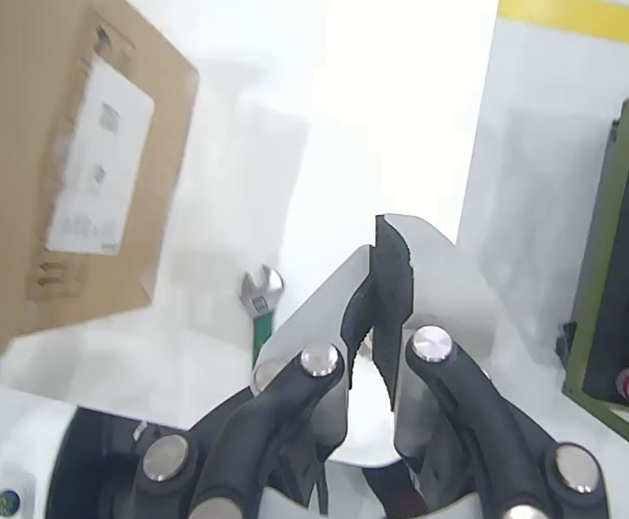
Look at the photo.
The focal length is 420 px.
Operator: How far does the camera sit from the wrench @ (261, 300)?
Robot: roughly 408 millimetres
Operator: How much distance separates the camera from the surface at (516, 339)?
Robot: roughly 937 millimetres
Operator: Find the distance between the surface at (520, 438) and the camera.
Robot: roughly 66 millimetres
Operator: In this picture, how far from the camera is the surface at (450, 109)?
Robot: roughly 378 millimetres
